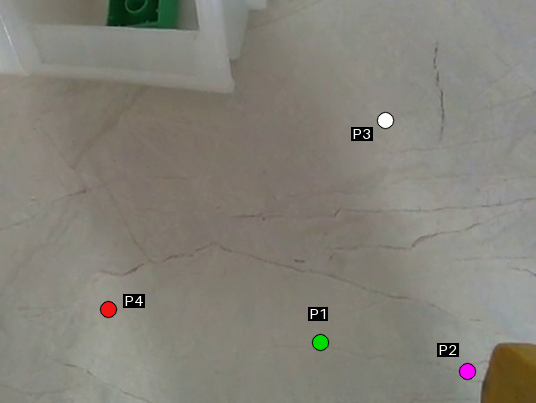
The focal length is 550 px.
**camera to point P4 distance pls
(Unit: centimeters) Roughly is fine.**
28 centimetres

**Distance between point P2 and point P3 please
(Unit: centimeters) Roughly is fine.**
11 centimetres

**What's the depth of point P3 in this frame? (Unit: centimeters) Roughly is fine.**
25 centimetres

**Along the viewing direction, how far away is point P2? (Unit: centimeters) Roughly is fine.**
23 centimetres

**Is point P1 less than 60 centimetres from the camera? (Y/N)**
Y

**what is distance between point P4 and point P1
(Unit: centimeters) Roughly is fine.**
11 centimetres

